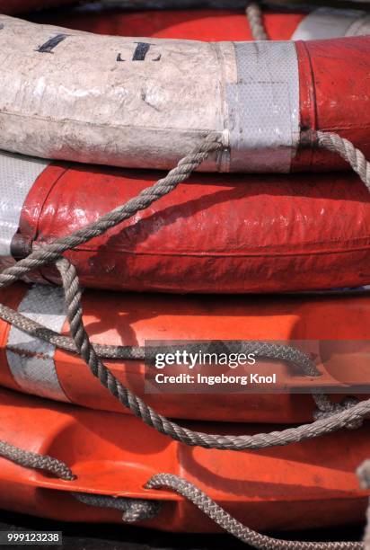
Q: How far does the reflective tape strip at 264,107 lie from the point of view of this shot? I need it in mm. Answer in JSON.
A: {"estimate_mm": 887}
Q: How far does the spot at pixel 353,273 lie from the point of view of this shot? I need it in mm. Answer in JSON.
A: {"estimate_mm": 933}
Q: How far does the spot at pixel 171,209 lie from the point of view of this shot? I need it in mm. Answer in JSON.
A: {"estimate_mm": 909}
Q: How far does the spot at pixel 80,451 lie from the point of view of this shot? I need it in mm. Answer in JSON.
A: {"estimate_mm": 991}
